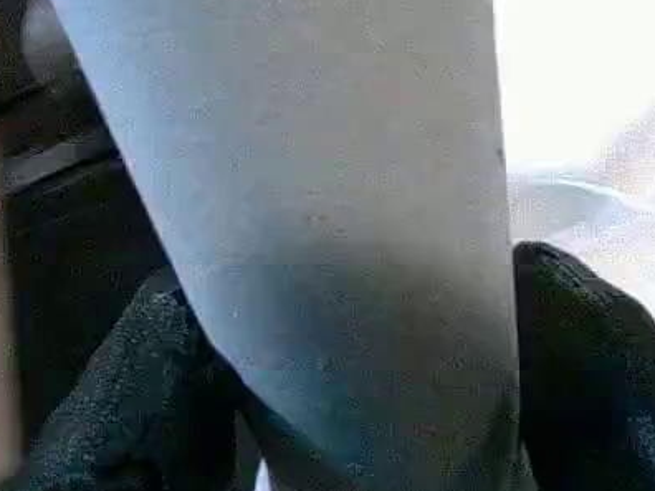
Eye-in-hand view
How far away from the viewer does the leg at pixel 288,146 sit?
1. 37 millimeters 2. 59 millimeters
2
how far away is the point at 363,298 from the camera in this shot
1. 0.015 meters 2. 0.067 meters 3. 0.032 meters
2
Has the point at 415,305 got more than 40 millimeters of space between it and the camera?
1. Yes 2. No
1
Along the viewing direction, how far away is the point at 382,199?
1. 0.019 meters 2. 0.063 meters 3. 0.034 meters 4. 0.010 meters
2
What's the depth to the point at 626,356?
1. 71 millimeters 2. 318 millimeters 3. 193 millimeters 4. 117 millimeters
1
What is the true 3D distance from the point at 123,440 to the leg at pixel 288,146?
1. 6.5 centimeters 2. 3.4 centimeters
2
